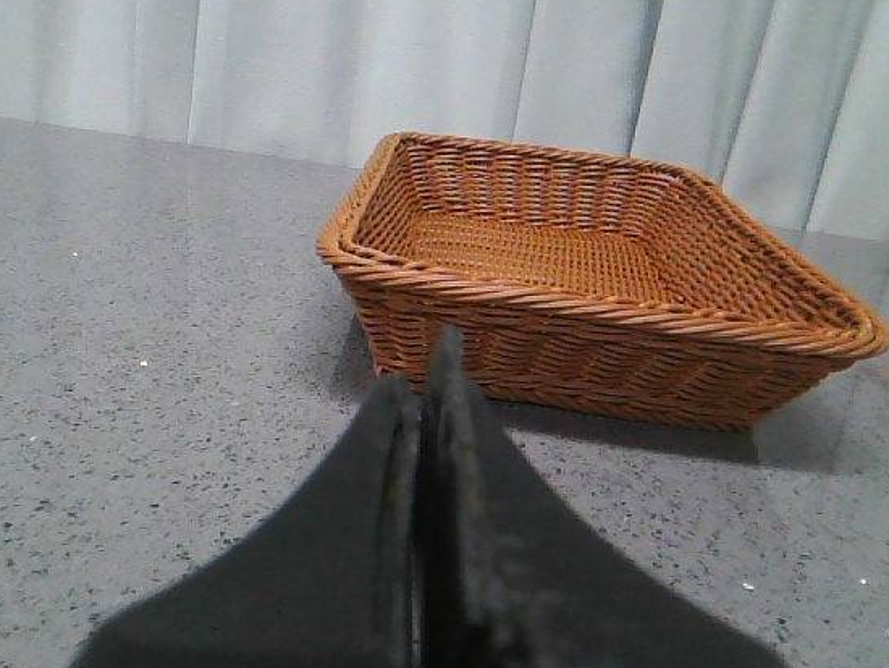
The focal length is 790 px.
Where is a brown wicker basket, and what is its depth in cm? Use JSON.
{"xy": [608, 314], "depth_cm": 30.5}
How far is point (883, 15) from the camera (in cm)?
73.8
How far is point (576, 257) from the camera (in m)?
0.56
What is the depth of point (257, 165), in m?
0.74
